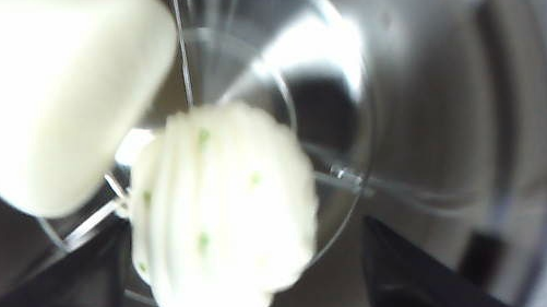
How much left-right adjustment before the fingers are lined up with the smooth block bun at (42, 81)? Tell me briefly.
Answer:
4.4 cm left or so.
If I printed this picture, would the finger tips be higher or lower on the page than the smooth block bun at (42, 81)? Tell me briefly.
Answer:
In the picture, the finger tips appear lower than the smooth block bun at (42, 81).
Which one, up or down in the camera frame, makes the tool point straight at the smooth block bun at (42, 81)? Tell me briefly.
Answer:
Direction: up.
